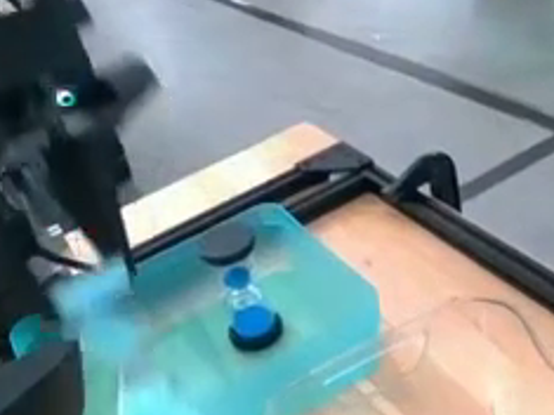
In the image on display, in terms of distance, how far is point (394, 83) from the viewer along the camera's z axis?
2.892 m

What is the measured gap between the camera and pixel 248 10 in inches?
156.35

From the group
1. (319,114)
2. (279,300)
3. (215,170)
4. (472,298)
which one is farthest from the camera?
(319,114)

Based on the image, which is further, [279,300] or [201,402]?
[279,300]

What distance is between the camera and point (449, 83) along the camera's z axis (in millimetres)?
2789

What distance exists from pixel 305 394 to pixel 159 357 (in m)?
0.156

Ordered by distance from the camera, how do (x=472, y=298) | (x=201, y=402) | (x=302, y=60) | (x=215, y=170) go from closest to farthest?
1. (x=201, y=402)
2. (x=472, y=298)
3. (x=215, y=170)
4. (x=302, y=60)

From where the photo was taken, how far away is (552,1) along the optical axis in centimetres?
316.2

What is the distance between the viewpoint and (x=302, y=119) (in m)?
2.826

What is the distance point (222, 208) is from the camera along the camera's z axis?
802 millimetres

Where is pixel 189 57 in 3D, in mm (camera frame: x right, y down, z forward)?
(-408, -694, 3598)

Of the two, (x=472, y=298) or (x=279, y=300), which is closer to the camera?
(x=472, y=298)

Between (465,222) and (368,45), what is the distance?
2652 mm

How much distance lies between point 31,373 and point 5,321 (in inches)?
23.42

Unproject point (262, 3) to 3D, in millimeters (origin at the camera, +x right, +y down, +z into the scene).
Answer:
(-76, -1042, 3980)

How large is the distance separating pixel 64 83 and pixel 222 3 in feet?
12.866

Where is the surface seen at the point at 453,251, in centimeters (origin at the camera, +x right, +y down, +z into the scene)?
(15.5, 3.9, 67.9)

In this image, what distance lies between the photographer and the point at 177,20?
13.488 feet

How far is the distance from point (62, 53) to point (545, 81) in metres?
2.525

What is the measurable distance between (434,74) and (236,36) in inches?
46.32

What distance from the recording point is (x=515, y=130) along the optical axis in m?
2.426

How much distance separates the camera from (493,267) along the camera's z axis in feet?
2.115
